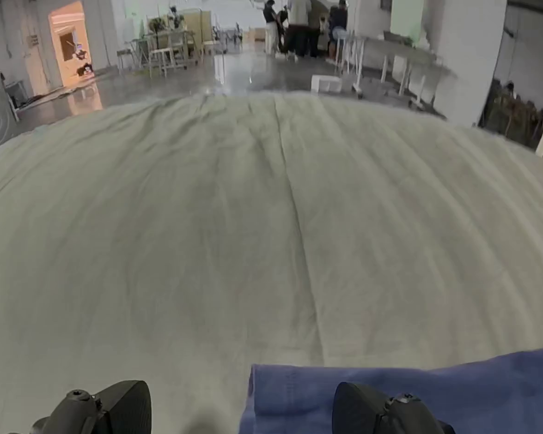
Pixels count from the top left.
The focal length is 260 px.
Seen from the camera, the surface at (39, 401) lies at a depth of 8.8 cm.
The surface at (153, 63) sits 425.9 cm from the camera.
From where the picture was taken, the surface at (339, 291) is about 17.1 cm away.
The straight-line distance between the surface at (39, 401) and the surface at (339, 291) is 21.5 cm.
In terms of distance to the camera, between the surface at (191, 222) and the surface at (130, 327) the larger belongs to the surface at (191, 222).
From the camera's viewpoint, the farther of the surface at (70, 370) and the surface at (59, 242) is the surface at (59, 242).
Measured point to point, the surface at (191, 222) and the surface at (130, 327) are 10.4 cm apart.
